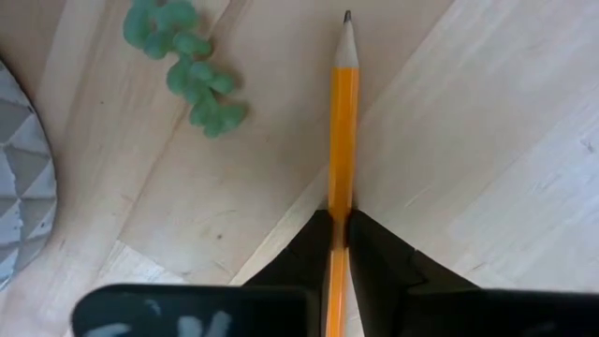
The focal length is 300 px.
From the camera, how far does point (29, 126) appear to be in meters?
0.089

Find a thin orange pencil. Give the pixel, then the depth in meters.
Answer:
(342,123), 0.081 meters

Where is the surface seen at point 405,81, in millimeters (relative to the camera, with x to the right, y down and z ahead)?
(27, -23, 78)

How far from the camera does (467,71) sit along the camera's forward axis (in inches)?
2.98

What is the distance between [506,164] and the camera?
84mm

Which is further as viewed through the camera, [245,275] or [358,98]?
[245,275]

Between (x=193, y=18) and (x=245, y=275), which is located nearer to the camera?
(x=193, y=18)

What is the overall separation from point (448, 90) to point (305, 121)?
3.8 centimetres

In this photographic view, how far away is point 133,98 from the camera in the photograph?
0.276ft

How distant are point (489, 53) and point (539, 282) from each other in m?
0.076

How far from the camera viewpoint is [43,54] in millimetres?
83

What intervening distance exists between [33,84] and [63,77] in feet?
0.034

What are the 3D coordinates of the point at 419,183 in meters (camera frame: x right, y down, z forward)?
(0.034, 0.004, 0.088)

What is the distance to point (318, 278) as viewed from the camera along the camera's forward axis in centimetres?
6.0

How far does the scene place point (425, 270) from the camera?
6.3cm

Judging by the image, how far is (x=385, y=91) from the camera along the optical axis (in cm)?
7.9

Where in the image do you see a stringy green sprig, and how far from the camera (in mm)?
[192,65], 79 mm

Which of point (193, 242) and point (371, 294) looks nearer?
point (371, 294)

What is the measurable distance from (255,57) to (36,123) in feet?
0.231
